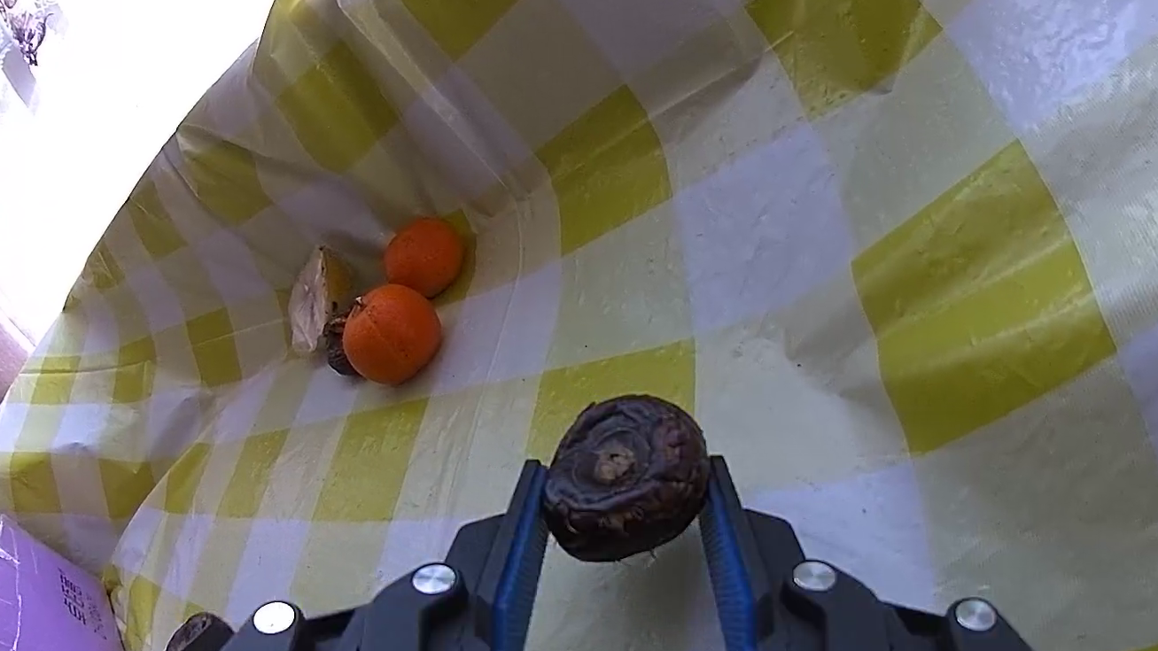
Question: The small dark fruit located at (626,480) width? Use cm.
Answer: 3.4 centimetres

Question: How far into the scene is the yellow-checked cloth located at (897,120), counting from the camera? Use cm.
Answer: 13.4 centimetres

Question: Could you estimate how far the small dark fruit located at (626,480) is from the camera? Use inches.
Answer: 4.2 inches

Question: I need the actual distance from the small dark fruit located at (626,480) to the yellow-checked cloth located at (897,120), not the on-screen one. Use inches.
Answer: 4.8 inches

